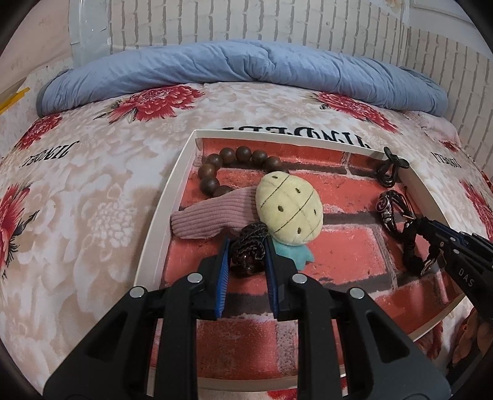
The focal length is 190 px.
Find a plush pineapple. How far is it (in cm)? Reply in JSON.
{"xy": [288, 203], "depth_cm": 13.0}
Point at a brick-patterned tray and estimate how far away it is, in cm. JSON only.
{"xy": [245, 352], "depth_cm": 9.2}
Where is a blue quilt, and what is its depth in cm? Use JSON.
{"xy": [384, 85], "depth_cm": 50.9}
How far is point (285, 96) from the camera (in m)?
0.445
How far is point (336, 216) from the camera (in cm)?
17.9
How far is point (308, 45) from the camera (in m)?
0.751
